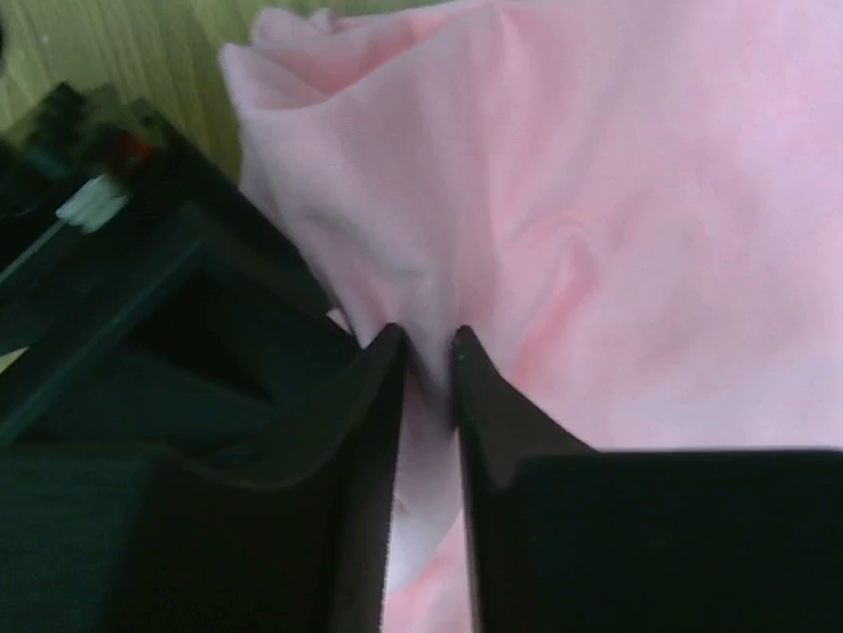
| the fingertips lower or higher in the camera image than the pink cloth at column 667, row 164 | lower |
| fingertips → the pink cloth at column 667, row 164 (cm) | 9.1 |
